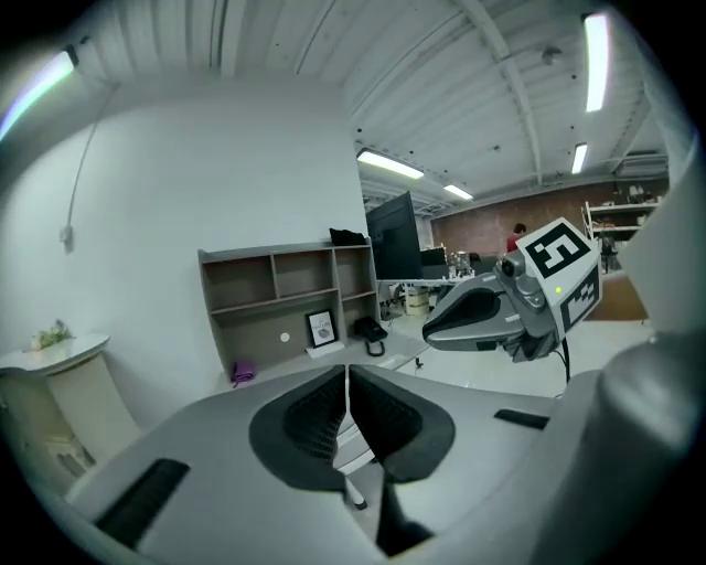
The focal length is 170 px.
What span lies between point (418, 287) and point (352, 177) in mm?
2769

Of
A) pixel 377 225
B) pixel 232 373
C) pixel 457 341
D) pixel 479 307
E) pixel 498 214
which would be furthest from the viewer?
pixel 498 214

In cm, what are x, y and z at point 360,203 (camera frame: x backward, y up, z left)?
(-109.1, 54.9, -6.8)

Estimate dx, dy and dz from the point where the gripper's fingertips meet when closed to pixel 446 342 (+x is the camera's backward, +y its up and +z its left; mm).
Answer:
(-43, -9, -91)

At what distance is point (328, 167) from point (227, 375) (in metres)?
1.29

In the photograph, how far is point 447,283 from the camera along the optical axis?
251.1 cm

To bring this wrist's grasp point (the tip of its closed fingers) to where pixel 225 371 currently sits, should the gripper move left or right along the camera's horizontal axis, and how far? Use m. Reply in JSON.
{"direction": "left", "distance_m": 0.557}

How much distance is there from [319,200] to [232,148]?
59.3cm

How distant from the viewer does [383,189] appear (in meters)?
3.23

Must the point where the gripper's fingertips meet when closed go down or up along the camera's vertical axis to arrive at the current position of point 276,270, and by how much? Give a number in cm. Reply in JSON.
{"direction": "up", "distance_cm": 11.3}

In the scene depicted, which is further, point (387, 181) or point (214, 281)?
point (387, 181)

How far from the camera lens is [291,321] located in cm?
86.1

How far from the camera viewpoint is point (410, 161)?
2.54m

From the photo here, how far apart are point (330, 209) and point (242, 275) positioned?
2.069ft

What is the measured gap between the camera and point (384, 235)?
57.67 inches

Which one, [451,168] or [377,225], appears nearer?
[377,225]

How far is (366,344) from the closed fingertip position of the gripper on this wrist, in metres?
0.82

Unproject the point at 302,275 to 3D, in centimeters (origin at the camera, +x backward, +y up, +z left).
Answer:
(-88.2, 3.9, 25.7)

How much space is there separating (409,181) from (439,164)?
29.17 inches

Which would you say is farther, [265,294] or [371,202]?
[371,202]

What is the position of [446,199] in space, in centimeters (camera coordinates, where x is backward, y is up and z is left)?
(-424.6, 247.8, -284.3)

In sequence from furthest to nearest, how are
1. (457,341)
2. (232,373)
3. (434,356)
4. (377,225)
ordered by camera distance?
(434,356), (377,225), (232,373), (457,341)

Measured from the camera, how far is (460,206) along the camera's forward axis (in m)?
4.61

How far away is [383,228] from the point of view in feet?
4.78

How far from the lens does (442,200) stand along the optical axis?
4.24 metres

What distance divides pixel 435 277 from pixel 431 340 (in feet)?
9.63

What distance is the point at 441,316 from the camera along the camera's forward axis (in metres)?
0.18
